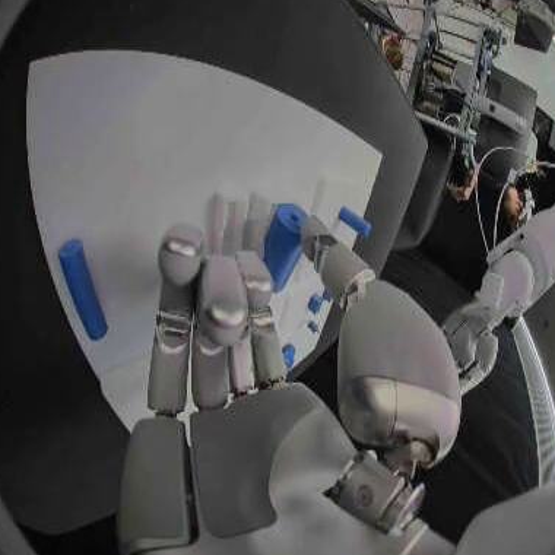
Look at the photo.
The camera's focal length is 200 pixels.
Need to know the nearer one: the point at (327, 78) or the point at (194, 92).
the point at (194, 92)
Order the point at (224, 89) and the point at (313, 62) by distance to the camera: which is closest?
the point at (224, 89)
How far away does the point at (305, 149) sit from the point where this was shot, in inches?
about 6.4 in
